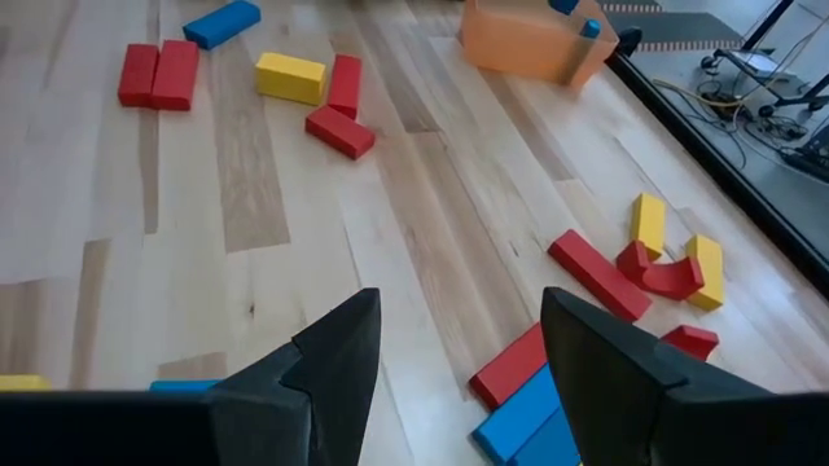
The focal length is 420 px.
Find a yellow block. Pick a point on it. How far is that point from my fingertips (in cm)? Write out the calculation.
Where the fingertips would meet: pixel (461, 306), depth ≈ 10.9 cm
Yellow block: pixel (289, 77), depth ≈ 39.8 cm
Ahead = object depth - fingertip depth = 39.8 - 10.9 = 28.9 cm
Right of the fingertips ≈ -13.6 cm
Down from the fingertips ≈ -16.9 cm
Distance = √(ahead² + right² + down²) = √(28.9² + (-13.6)² + (-16.9)²) = 36.1 cm
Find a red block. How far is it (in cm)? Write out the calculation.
Position in the image: (614, 290)
Edges: (557, 239), (641, 315)
Size in the image = √((641 - 557)² + (315 - 239)²) = 113 px
Real size ≈ 8.9 cm
Depth = focal length × real size / size in the image = 420 × 8.9 / 113 = 33.1 cm
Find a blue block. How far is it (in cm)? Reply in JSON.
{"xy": [516, 420], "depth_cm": 26.0}
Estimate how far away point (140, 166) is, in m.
0.33
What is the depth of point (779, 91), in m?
2.62
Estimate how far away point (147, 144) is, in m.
0.34
